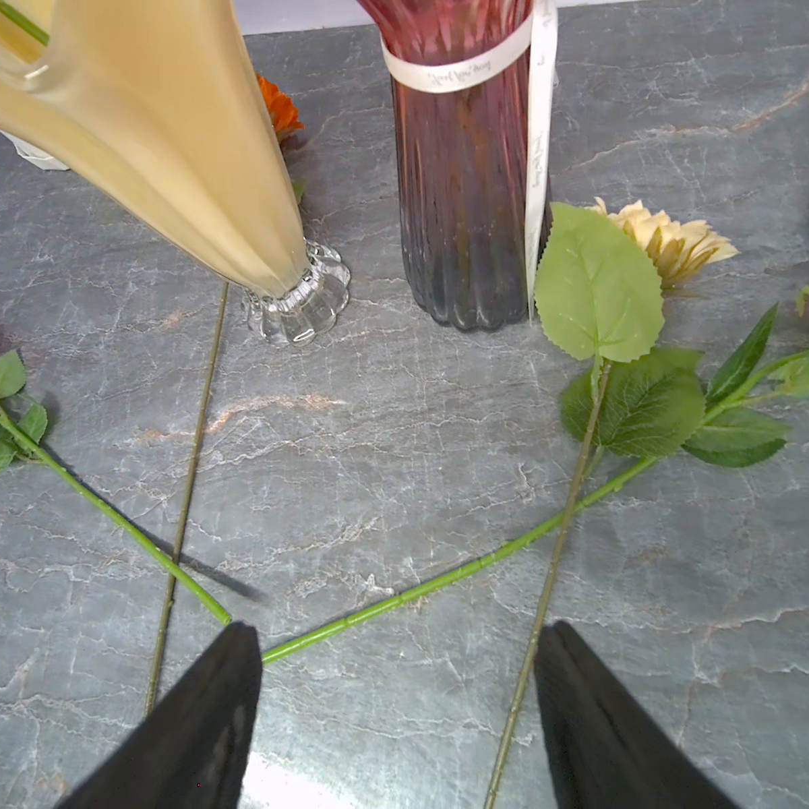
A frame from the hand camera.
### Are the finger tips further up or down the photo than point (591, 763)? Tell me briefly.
The finger tips are further up in the photo.

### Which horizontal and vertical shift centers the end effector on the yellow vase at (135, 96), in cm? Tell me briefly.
The move is 10.1 centimetres left and 10.5 centimetres up.

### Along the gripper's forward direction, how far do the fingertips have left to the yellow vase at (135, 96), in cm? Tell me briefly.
The yellow vase at (135, 96): 14.0 centimetres.

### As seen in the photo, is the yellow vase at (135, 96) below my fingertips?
No.

